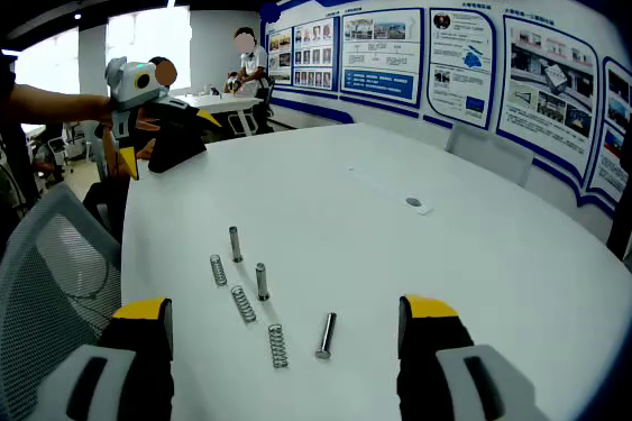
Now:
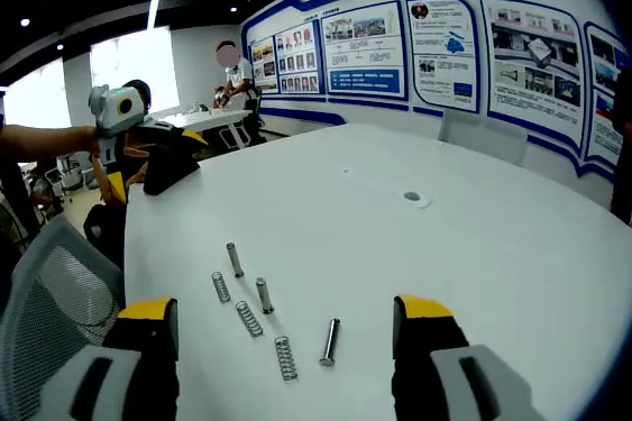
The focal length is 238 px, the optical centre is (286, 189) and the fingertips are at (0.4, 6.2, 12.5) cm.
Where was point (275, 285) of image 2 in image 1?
[272, 273]
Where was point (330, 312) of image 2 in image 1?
[327, 306]
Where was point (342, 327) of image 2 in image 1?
[339, 321]
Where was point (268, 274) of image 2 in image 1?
[267, 261]
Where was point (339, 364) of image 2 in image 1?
[335, 357]
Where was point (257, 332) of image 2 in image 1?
[250, 318]
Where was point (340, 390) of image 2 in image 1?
[334, 383]
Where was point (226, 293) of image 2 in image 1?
[222, 276]
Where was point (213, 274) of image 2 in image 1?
[212, 256]
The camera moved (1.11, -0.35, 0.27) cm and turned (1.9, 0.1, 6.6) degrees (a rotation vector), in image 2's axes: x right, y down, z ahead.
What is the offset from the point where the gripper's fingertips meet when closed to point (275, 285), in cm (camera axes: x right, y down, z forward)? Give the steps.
Same point in image 1: (272, 273)
Lens distortion: small
With the camera's turn undone = (272, 273) rotated by (-1.9, -0.1, -6.6) degrees = (282, 283)
Shift in x = 282 - 275 = 7 px, too small to triangulate
Depth ≈ 31.1 cm
Right of the camera ≈ -1.5 cm
Down from the camera ≈ 13.4 cm
From the fingertips = (right, down, depth) - fingertips = (-1.5, 13.4, 31.1) - (0.4, 6.2, 12.5) = (-1.9, 7.2, 18.6) cm
If I closed now, would that point be between the fingertips? no
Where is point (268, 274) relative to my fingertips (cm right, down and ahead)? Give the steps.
Same point in image 1: (267, 261)
Lens distortion: small
With the camera's turn undone = (267, 261) rotated by (-1.9, -0.1, -6.6) degrees = (275, 271)
Shift in x = 275 - 268 = 7 px, too small to triangulate
Depth ≈ 33.3 cm
Right of the camera ≈ -2.5 cm
Down from the camera ≈ 12.5 cm
From the fingertips = (right, down, depth) - fingertips = (-2.5, 12.5, 33.3) - (0.4, 6.2, 12.5) = (-2.9, 6.3, 20.8) cm
If I closed now, would that point be between the fingertips? no
